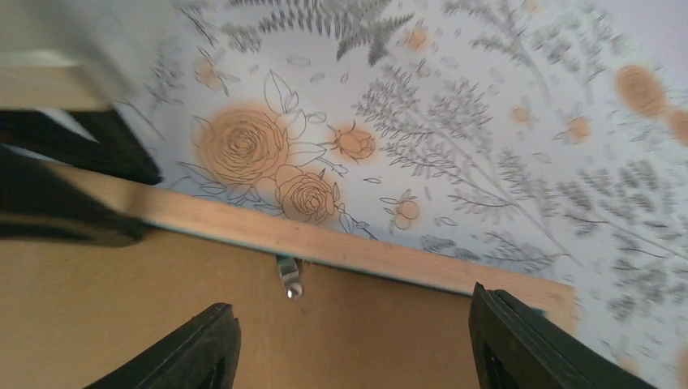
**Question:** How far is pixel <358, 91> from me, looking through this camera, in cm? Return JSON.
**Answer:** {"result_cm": 19.3}

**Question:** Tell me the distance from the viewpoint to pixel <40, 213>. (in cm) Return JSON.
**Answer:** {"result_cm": 9.6}

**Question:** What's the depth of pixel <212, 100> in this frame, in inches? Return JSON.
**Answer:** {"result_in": 6.9}

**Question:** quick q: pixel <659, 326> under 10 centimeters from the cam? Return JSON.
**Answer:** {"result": false}

